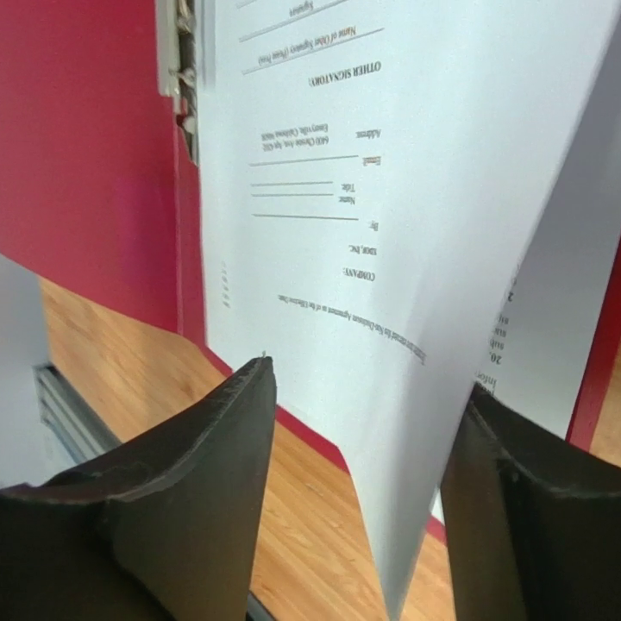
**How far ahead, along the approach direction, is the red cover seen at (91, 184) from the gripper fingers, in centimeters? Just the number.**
21.4

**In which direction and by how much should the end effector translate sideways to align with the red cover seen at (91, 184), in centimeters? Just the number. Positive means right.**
-17.1

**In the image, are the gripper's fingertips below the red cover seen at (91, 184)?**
yes

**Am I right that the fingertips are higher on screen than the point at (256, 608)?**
yes

